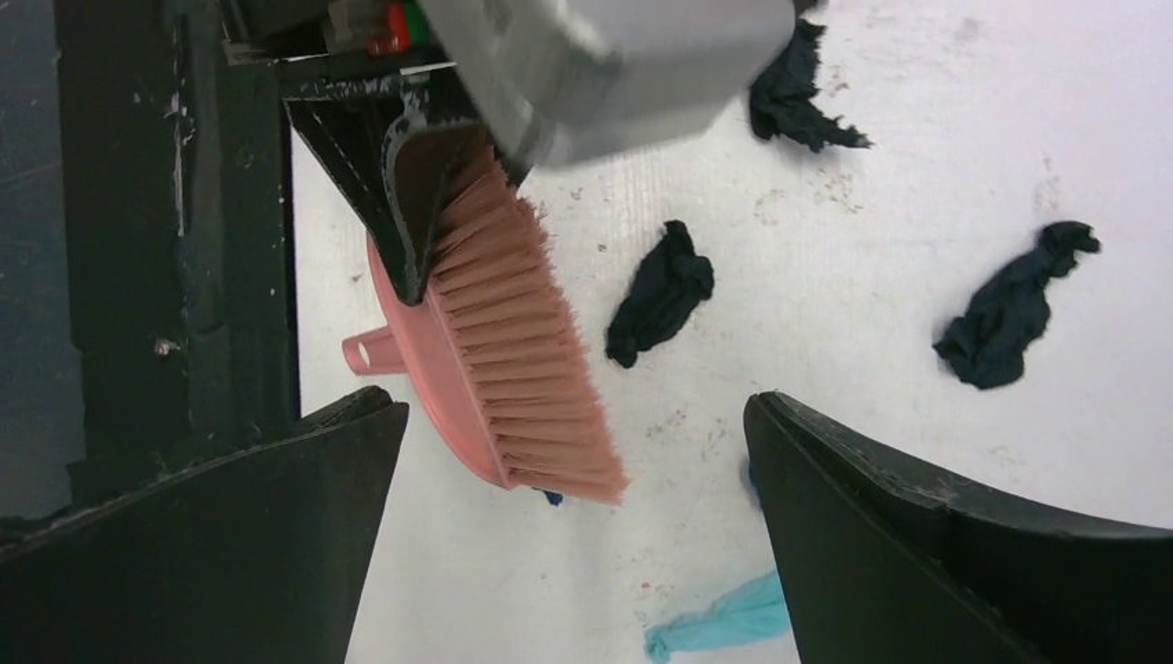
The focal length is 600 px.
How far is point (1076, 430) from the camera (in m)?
0.399
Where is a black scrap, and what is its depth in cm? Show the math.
Position in the image: (988, 338)
Edge pixels: (960, 380), (1089, 225)
Size in the image = √((1089 - 960)² + (380 - 225)²) = 202 px
Physical size ≈ 12.7 cm
Depth = focal length × physical size / size in the image = 600 × 12.7 / 202 = 37.7 cm
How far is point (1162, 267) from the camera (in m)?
0.399
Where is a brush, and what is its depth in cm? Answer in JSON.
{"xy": [486, 346], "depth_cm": 20.1}
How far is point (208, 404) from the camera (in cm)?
37.5
